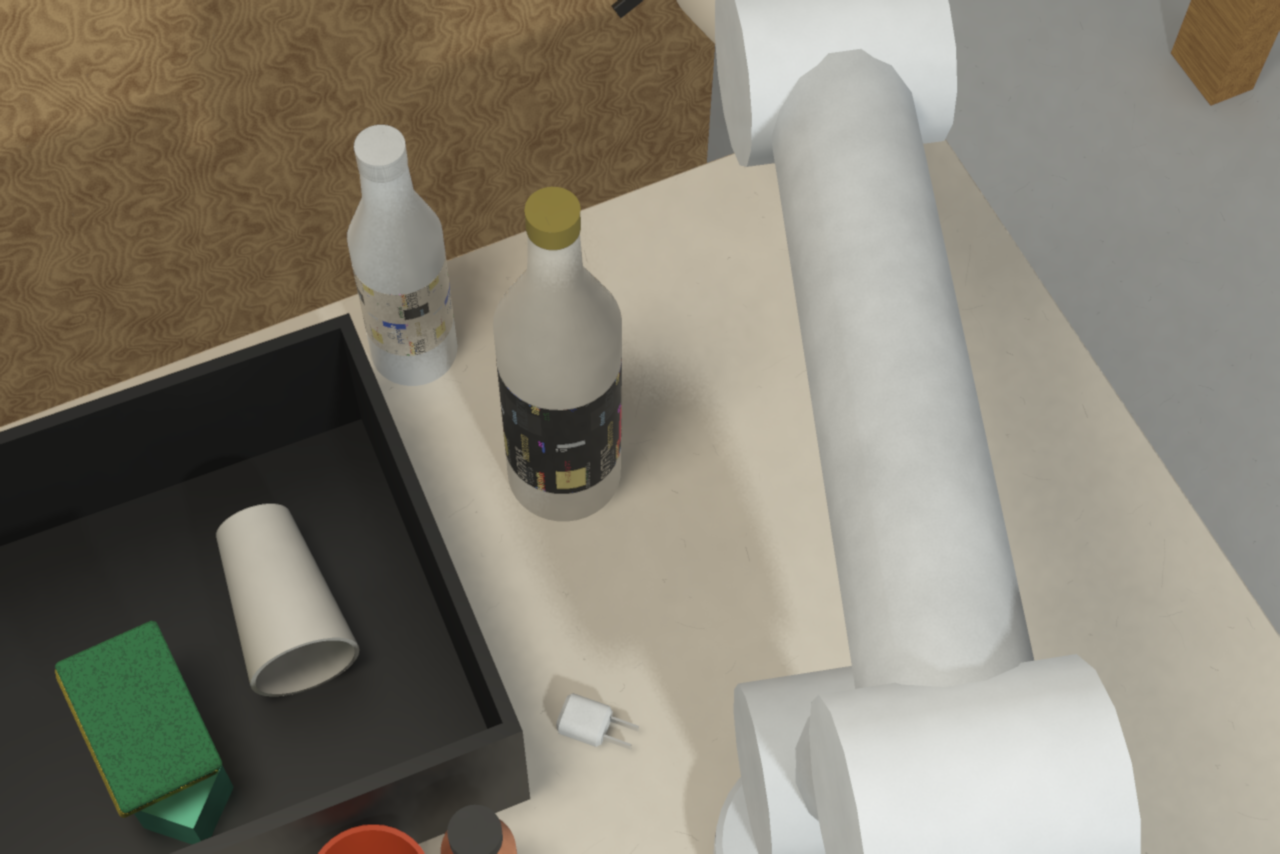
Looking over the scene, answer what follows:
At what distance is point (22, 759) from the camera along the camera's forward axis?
47.46 inches

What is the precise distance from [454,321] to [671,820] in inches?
15.28

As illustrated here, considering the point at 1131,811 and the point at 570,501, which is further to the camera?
the point at 570,501

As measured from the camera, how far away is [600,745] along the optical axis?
121.8cm

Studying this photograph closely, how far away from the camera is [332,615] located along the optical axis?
1195 millimetres

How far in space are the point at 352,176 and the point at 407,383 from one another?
52.1 centimetres

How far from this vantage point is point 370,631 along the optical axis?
1.250 meters

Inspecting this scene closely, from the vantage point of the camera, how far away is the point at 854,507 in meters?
0.833

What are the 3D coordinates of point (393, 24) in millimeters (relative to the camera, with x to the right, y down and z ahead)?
(-209, -342, 1661)

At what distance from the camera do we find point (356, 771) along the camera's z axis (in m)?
1.204

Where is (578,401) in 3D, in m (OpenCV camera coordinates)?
(-0.036, -0.015, 1.157)

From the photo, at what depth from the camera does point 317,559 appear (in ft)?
4.179

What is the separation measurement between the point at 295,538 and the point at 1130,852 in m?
0.636

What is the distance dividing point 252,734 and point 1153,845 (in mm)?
558

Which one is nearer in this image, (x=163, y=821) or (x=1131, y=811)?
(x=1131, y=811)

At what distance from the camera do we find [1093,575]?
1.279m

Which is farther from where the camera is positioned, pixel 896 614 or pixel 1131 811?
pixel 896 614
